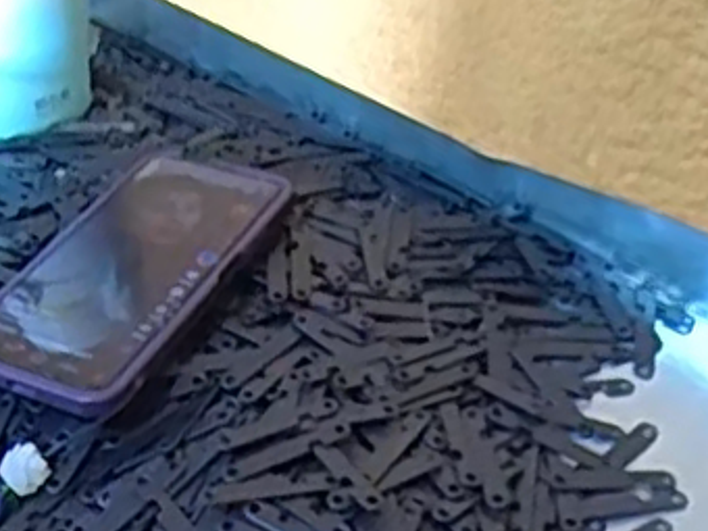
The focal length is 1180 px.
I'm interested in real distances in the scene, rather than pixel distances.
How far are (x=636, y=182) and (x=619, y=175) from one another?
0.02m

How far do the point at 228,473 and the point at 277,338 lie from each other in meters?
0.08

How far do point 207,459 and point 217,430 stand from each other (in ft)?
0.05

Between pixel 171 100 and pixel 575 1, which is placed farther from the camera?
pixel 575 1

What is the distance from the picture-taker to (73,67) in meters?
0.62

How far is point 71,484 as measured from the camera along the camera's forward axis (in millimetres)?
437

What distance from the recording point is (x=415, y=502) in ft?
1.42

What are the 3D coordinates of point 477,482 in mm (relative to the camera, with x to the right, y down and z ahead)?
(45, 81, 452)

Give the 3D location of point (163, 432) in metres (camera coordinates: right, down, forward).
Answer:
(-0.074, 0.065, 0.451)

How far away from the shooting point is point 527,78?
4.956ft

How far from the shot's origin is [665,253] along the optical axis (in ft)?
1.89

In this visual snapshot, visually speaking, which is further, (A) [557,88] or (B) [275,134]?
(A) [557,88]

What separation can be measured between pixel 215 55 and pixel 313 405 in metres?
0.29

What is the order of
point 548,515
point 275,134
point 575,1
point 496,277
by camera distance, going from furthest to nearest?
point 575,1
point 275,134
point 496,277
point 548,515

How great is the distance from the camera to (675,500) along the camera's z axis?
47.4 centimetres

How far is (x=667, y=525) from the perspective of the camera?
46.4 centimetres

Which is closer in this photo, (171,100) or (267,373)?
(267,373)

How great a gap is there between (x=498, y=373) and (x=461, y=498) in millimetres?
75

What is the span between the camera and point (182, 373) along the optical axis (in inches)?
18.51

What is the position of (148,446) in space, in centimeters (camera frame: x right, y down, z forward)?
(-7.8, 7.0, 44.5)

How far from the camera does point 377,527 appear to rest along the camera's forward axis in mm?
421

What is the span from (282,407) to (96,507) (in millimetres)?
82

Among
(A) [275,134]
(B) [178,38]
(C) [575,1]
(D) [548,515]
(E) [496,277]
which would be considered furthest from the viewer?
(C) [575,1]
